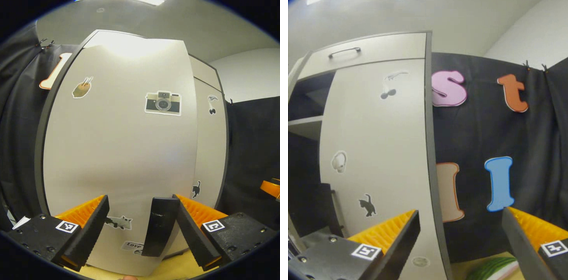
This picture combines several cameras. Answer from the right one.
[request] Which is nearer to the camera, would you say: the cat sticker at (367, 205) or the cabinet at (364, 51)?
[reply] the cat sticker
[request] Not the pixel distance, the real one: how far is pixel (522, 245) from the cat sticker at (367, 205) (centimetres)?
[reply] around 30.7cm
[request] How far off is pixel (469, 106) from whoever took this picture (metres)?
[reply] around 0.723m
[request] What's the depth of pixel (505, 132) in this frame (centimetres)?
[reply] around 71.0cm
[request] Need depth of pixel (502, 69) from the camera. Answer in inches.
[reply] around 30.9in
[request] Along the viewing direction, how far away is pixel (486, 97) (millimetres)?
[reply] around 733mm
